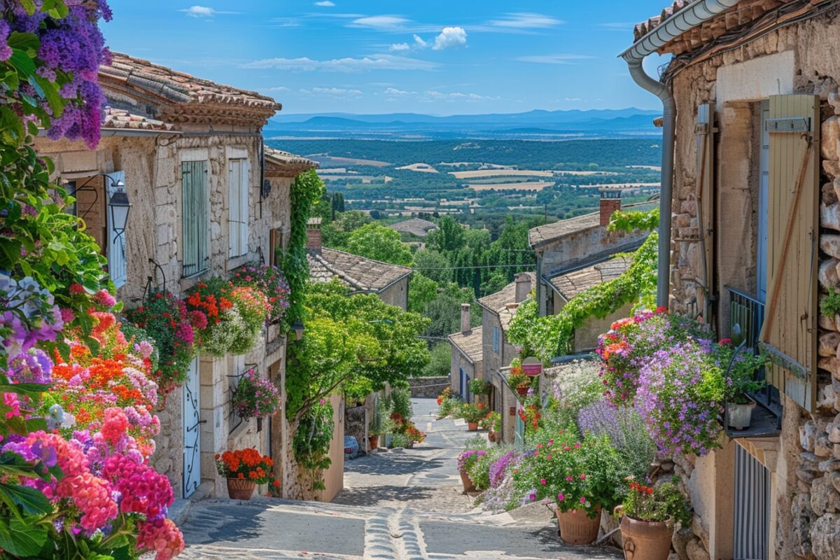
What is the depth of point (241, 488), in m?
12.20
